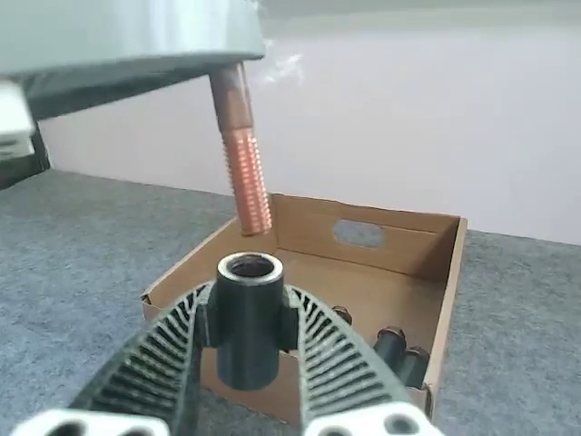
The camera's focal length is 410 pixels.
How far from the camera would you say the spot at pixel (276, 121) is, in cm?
50cm
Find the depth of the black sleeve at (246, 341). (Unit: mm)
113mm
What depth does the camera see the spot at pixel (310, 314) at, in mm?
109mm
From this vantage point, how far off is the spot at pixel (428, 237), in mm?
364mm
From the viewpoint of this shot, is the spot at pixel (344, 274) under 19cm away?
nope
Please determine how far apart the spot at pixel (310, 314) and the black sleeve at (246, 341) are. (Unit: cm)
2cm
